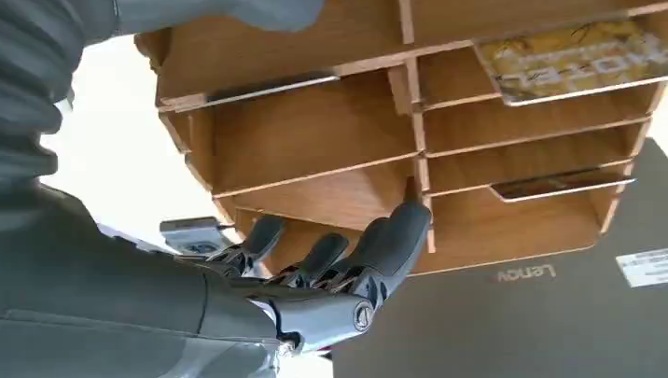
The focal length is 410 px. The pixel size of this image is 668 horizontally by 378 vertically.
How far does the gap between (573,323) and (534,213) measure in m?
0.153

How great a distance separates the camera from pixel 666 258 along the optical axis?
1.117 feet

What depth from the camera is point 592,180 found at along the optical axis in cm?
18.6

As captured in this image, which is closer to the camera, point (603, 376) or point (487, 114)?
point (487, 114)

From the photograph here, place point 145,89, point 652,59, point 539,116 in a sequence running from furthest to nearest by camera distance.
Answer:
point 145,89, point 539,116, point 652,59

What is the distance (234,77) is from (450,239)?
15.6 centimetres

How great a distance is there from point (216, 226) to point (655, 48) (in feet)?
1.517

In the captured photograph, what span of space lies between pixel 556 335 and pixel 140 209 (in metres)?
0.435

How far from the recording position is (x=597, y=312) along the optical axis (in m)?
0.329

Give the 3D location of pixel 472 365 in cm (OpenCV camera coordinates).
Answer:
(11.3, 14.4, 32.9)

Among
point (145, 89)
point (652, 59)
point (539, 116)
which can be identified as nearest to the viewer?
point (652, 59)

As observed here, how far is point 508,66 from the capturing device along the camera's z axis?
0.444ft

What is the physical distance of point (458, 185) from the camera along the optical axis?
197 mm

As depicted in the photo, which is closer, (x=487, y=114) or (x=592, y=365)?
(x=487, y=114)

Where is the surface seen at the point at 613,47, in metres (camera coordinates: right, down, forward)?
(0.092, -0.047, 0.132)

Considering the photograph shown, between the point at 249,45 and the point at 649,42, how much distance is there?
14.0cm

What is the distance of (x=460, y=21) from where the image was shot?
0.149 meters

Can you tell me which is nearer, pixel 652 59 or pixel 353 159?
pixel 652 59

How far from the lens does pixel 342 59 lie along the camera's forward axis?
0.491 ft

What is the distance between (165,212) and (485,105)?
1.317 ft

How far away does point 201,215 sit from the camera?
1.635ft

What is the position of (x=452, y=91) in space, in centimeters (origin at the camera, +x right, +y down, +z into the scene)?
(4.9, -4.0, 16.6)

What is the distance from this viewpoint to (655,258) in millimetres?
343
